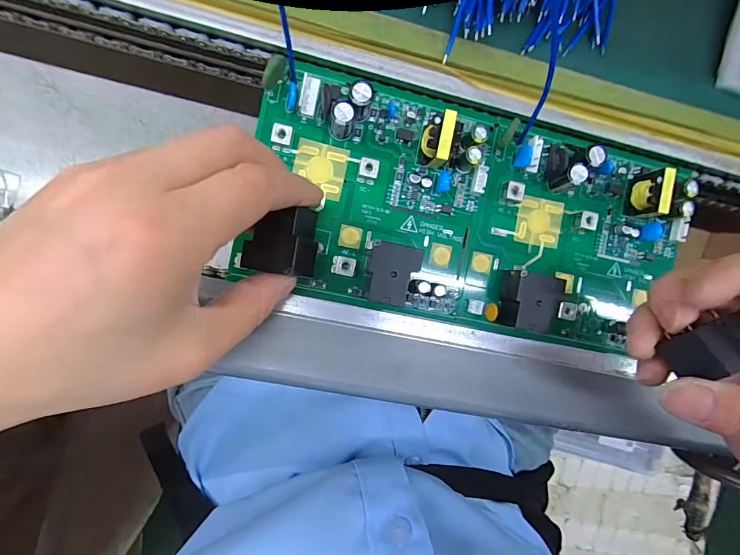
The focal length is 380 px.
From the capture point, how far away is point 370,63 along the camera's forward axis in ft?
0.679

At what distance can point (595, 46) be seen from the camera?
217 millimetres

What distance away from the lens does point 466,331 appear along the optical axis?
0.216 metres

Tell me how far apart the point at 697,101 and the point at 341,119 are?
0.687 feet

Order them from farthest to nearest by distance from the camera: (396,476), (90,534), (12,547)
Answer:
(90,534), (12,547), (396,476)

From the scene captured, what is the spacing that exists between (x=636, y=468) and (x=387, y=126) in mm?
828

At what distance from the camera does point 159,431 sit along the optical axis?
16.36 inches

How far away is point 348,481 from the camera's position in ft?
0.674

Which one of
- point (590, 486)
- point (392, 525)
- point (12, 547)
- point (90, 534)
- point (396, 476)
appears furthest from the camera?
point (590, 486)

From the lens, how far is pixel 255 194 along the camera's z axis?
132 millimetres

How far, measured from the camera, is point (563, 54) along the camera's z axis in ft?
0.702

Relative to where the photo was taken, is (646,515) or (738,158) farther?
(646,515)

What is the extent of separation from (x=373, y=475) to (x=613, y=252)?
19.3 centimetres

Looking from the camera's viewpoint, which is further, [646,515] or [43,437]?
[646,515]

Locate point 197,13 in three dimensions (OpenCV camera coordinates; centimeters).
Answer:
(-8.7, -13.4, 19.5)

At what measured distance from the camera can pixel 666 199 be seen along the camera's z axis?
0.215 metres

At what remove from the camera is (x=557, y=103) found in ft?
0.716

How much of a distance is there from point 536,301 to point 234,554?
18.5 centimetres

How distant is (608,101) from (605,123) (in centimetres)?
1.1

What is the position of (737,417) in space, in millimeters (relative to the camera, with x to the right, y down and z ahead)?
(135, 52, 141)

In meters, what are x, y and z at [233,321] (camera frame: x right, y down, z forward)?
(-0.052, 0.017, 0.147)

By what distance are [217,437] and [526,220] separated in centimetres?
31.0

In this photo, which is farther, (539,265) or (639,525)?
(639,525)
